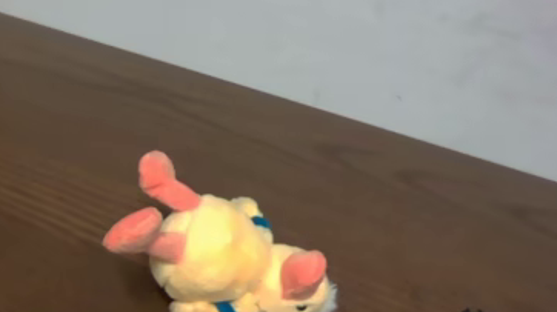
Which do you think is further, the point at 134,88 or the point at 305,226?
the point at 134,88

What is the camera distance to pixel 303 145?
0.54 m

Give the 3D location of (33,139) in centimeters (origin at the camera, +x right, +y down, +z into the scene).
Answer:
(-21.8, -1.5, 42.1)

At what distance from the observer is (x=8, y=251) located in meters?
0.30

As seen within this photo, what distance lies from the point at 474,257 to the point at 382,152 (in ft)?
0.53

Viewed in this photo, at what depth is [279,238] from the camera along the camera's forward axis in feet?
1.29

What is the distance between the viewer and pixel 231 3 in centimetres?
58.3

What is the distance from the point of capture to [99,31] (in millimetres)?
632

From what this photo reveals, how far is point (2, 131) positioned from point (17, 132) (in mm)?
13

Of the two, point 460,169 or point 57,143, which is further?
point 460,169

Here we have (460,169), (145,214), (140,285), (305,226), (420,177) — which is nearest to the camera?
(145,214)

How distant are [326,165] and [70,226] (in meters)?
0.26

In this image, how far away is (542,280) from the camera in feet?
1.43

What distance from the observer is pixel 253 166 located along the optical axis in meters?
0.47

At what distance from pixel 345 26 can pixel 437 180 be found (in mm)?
194

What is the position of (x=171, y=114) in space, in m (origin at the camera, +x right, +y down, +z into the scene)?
(-0.114, -0.044, 0.521)

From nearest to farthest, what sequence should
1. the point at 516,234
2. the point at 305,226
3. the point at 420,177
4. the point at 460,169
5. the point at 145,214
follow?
the point at 145,214, the point at 305,226, the point at 516,234, the point at 420,177, the point at 460,169

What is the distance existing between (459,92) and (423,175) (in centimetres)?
11.0

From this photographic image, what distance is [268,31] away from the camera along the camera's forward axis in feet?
1.94

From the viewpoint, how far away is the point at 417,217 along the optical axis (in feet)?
1.54

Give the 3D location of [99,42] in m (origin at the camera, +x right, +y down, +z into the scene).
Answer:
(-0.238, -0.151, 0.640)

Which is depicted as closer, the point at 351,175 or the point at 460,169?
the point at 351,175

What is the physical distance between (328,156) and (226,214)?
10.29 inches
